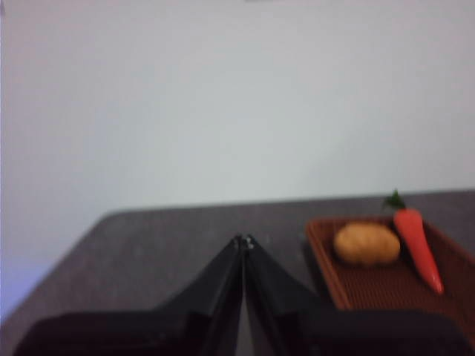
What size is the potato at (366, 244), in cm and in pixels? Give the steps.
True size ≈ 9.3 cm
Edge pixels: (333, 244), (399, 244)
Apparent size = 399 - 333 = 66 px
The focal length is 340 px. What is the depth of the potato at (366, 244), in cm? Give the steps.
Depth = focal length × true size / apparent size = 340 × 9.3 / 66 = 47.9 cm
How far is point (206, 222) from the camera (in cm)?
73.3
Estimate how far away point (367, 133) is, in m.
0.787
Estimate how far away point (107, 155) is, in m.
0.770
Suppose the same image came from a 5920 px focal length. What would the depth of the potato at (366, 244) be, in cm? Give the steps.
Depth = focal length × true size / apparent size = 5920 × 9.3 / 66 = 834.2 cm
